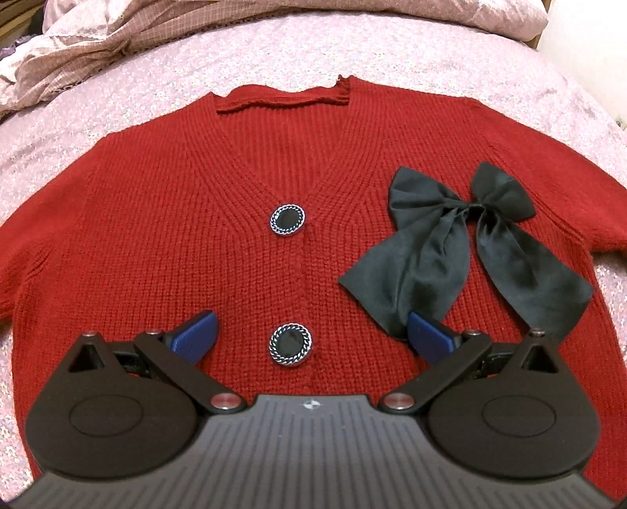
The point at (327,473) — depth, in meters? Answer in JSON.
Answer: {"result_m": 0.040}
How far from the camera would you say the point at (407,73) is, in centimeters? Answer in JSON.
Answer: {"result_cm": 30.0}
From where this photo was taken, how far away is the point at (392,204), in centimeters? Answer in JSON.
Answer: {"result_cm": 17.4}
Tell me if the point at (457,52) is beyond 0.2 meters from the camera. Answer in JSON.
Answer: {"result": true}
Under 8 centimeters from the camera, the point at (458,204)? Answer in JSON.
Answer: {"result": false}
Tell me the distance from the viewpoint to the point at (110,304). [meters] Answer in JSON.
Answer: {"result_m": 0.141}
